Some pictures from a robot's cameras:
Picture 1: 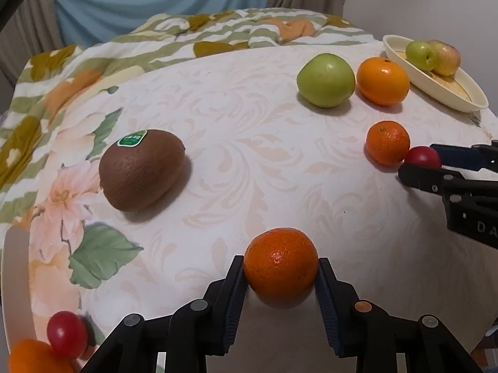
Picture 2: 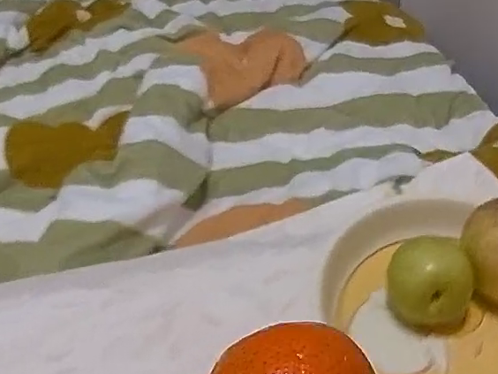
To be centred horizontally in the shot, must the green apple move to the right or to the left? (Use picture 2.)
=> Left
